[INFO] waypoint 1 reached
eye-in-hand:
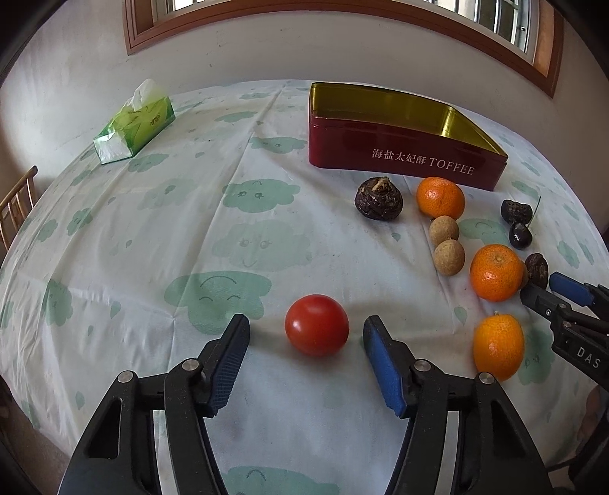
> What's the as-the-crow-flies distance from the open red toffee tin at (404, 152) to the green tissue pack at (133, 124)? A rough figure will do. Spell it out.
thirty-seven centimetres
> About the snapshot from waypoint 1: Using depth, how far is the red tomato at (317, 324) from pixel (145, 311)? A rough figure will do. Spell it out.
eleven centimetres
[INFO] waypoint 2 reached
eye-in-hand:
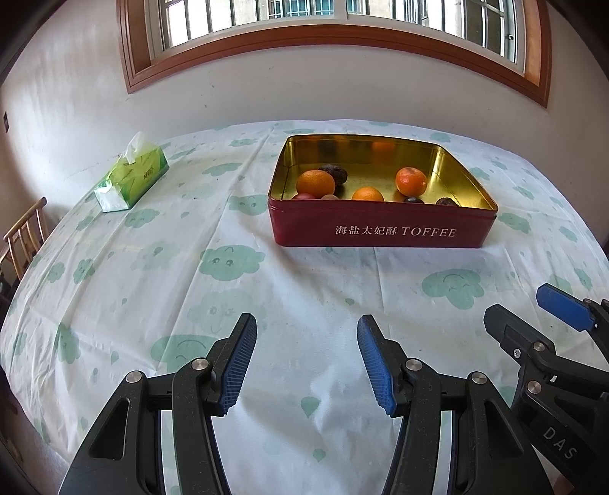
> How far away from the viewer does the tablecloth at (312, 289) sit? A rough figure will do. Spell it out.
nineteen centimetres
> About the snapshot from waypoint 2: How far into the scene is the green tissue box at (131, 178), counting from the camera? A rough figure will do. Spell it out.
twenty-nine centimetres
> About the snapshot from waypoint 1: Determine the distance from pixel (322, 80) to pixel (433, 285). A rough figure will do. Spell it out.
sixty-seven centimetres
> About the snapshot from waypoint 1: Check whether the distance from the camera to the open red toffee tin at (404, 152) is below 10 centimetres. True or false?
false
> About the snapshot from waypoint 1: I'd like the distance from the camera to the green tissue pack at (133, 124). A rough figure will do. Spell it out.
twenty-four centimetres
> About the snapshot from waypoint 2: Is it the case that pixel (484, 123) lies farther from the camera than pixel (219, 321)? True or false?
true
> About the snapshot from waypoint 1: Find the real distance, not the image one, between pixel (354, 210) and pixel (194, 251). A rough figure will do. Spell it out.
twelve centimetres
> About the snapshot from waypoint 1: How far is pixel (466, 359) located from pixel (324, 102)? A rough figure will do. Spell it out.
thirty-four centimetres
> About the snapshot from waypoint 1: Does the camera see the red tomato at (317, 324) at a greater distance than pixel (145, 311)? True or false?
false
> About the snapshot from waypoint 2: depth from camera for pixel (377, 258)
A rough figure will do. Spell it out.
twenty-one centimetres
